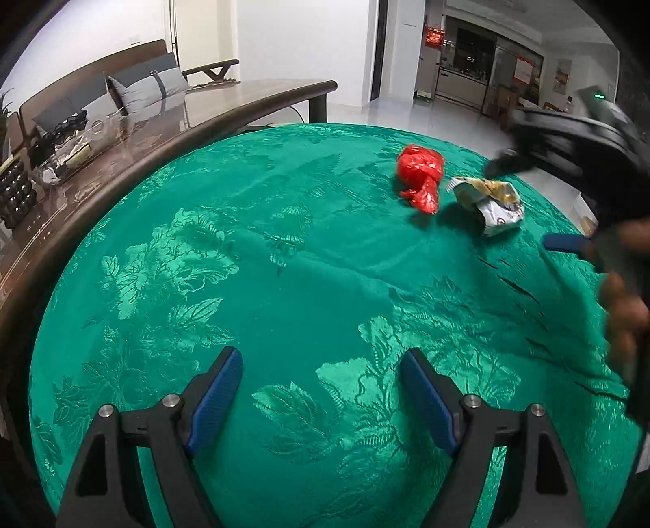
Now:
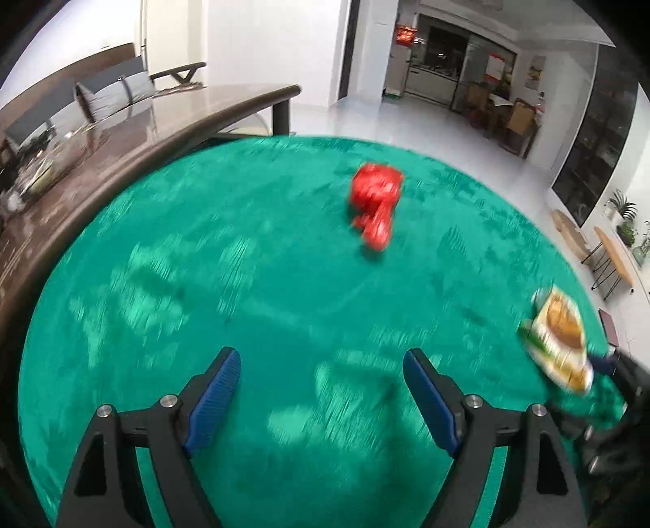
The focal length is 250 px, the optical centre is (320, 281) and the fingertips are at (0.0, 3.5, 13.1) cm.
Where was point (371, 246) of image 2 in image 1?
[421, 213]
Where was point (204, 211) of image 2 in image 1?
[250, 182]
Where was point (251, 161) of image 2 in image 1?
[295, 142]
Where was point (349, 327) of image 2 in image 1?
[403, 283]
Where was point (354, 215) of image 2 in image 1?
[400, 190]
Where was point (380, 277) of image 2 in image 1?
[429, 241]
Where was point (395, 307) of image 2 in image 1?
[446, 267]
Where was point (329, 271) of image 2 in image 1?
[380, 234]
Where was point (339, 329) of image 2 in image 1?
[391, 284]
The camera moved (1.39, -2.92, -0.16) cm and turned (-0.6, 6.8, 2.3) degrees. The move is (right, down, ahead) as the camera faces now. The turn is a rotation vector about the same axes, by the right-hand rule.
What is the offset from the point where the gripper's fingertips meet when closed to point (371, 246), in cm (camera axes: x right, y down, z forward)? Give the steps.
Same point in image 1: (421, 213)
Lens distortion: too large to triangulate
Depth ≈ 18.3 cm
Right of the camera = (x - centre x) * depth / focal length = (371 - 320) * 18.3 / 250 = 3.7 cm
Down from the camera = (y - centre y) * depth / focal length = (246 - 281) * 18.3 / 250 = -2.6 cm
Offset = (right, down, depth) - fingertips = (3.7, -2.6, 18.3) - (0.0, 3.5, 13.1) = (3.7, -6.1, 5.2) cm
Would the fingertips close on that exact spot? no
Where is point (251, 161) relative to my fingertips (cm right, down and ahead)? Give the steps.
Same point in image 1: (295, 142)
Lens distortion: too large to triangulate
Depth ≈ 27.8 cm
Right of the camera ≈ -8.7 cm
Down from the camera ≈ -15.0 cm
Offset = (right, down, depth) - fingertips = (-8.7, -15.0, 27.8) - (0.0, 3.5, 13.1) = (-8.7, -18.5, 14.7) cm
Would the fingertips close on that exact spot? no
